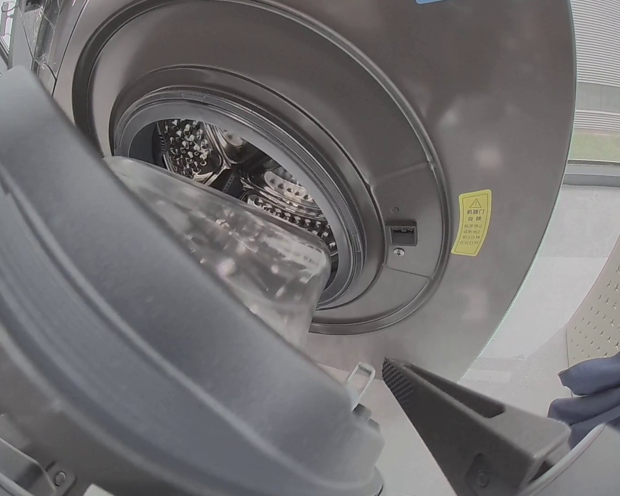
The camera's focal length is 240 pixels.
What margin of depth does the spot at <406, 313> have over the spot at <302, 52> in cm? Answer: Around 15.5 centimetres deeper.
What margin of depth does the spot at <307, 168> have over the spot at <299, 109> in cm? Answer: Around 3.2 centimetres deeper.
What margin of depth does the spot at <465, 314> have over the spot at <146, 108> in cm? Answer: Around 6.4 centimetres deeper.
